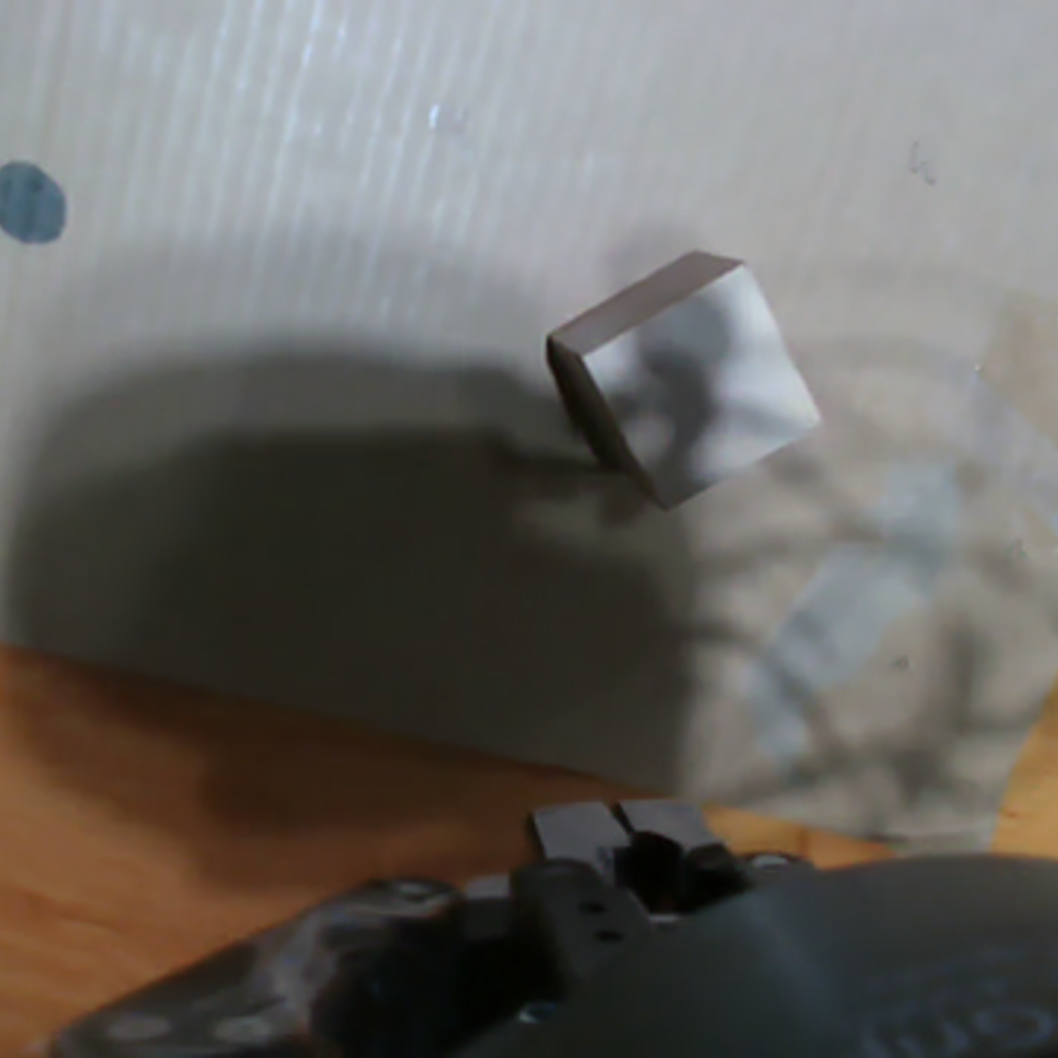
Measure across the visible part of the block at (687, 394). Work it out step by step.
Actual size ~ 6.2 cm
Edges: (631, 287), (729, 474)
Size in the image = sqrt((729 - 631)**2 + (474 - 287)**2) = 211 px
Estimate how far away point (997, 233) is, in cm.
39.9
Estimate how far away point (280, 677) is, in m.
0.424
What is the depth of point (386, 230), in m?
0.388
